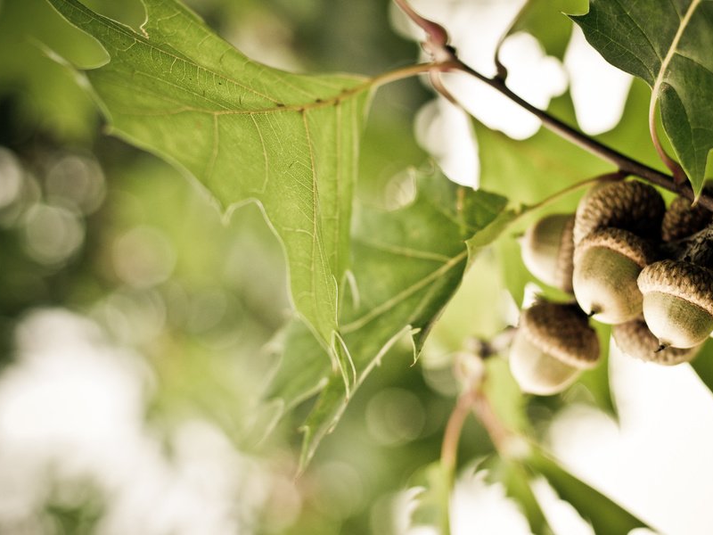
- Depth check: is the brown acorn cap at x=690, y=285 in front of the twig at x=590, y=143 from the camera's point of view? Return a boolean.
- True
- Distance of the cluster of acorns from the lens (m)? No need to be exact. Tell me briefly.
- Depth: 0.13 m.
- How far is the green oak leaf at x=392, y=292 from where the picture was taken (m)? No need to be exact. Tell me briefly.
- 0.16 m, roughly.
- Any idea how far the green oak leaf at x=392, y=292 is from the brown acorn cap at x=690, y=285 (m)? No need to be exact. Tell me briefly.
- Close to 0.06 m.
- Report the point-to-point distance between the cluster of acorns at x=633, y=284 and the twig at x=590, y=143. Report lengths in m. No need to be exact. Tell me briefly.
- Somewhere around 0.03 m.
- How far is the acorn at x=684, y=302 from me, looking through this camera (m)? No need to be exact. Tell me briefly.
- 0.12 m, roughly.
